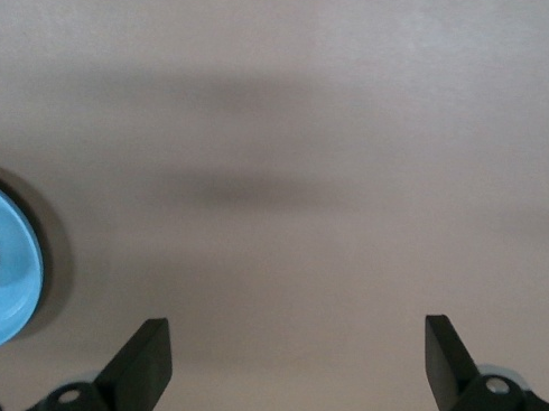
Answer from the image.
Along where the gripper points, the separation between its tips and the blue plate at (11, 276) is 25.5 cm.
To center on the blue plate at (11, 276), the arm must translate left.
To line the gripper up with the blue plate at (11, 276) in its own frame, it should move 29.9 cm to the left and 8.1 cm down.
